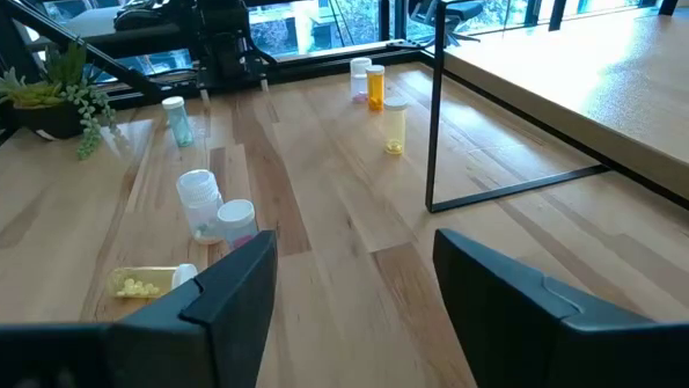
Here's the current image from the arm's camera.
gripper to the white cap at column 237, row 210: go left or go right?
Left.
Where along the depth axis is the white cap at column 237, row 210, counting from the camera?
Roughly 0.273 meters.
